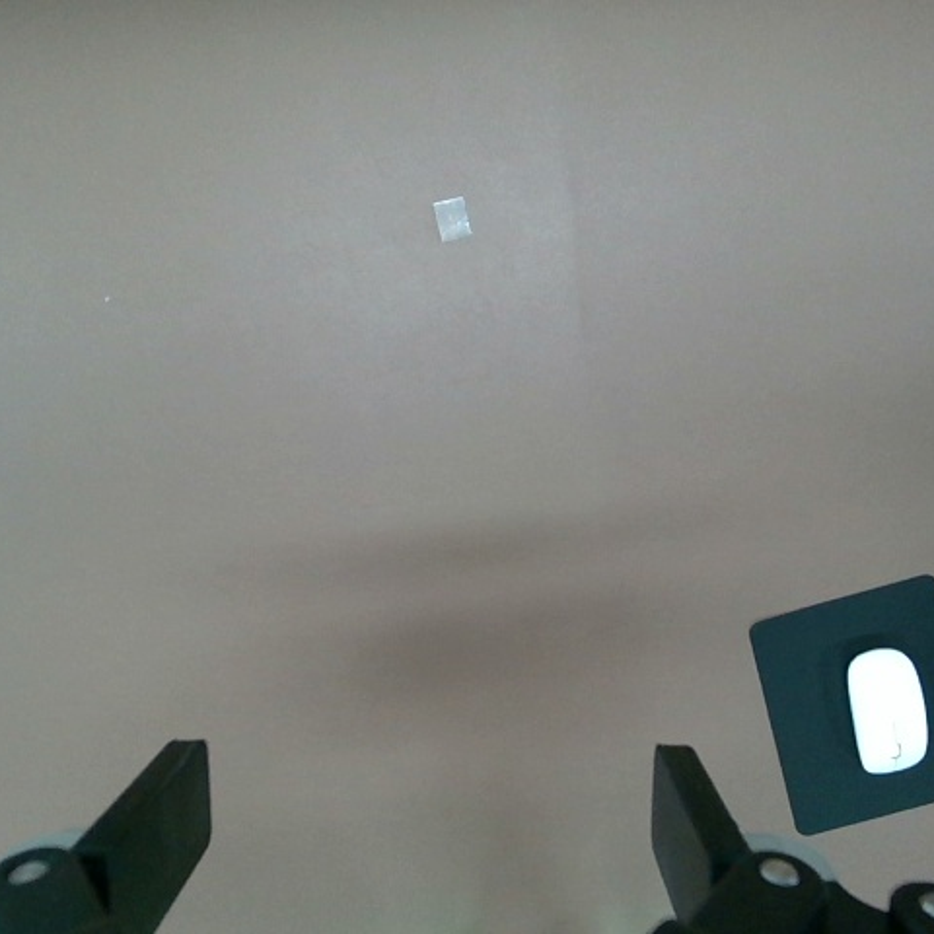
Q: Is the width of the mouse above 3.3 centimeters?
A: Yes.
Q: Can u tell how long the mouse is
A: 11 centimeters.
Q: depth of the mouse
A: 62 centimeters.
